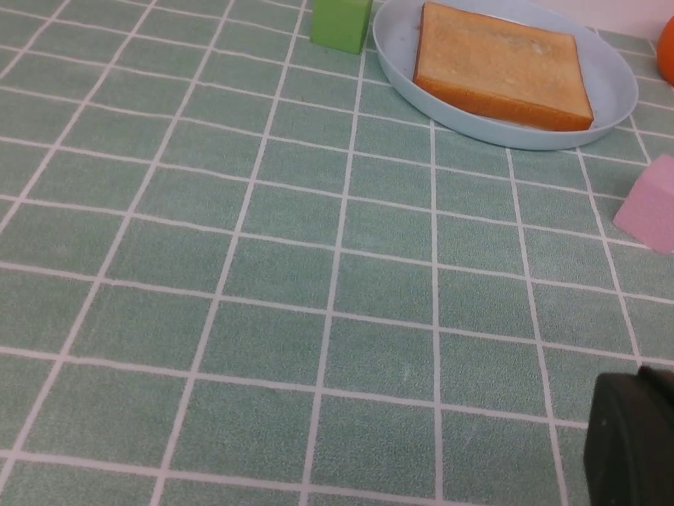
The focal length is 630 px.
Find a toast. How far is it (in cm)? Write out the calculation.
Location: (499, 69)
Edge pixels: (418, 49), (586, 89)
Size in pixels = √((586 - 418)² + (89 - 49)²) = 173 px
Physical size ≈ 11.5 cm
Distance = focal length × physical size / size in pixels = 630 × 11.5 / 173 = 41.9 cm
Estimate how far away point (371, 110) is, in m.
0.392
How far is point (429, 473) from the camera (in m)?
0.231
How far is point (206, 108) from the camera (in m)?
0.358
